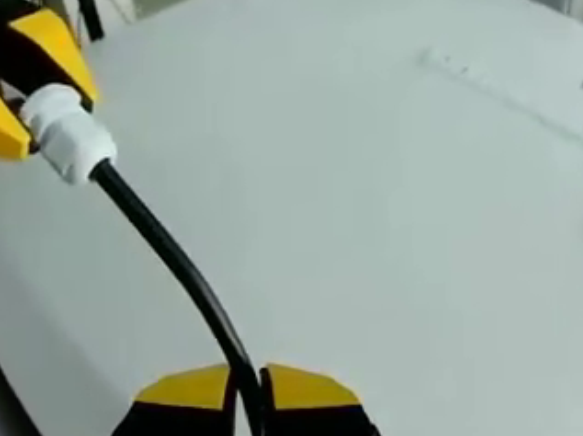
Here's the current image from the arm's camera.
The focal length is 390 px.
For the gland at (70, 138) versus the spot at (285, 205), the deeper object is the spot at (285, 205).
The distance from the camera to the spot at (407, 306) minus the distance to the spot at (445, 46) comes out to -25.7 centimetres.
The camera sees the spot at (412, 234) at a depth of 30.3 centimetres.
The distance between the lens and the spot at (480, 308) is 26.0 centimetres.
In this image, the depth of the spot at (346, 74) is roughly 45.3 centimetres.
